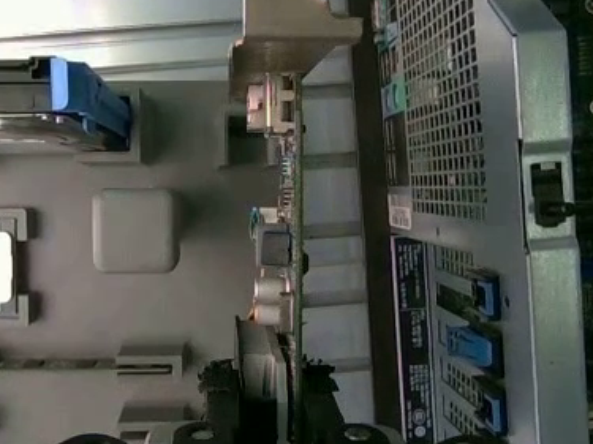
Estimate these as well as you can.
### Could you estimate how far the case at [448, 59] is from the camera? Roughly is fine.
about 10 inches

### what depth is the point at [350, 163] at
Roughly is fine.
about 14 inches

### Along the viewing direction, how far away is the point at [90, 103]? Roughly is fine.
about 8 inches

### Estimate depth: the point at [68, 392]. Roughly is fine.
about 13 inches

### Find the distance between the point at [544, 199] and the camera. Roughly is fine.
about 8 inches

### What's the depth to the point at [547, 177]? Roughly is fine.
about 8 inches

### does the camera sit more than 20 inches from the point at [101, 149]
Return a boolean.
false

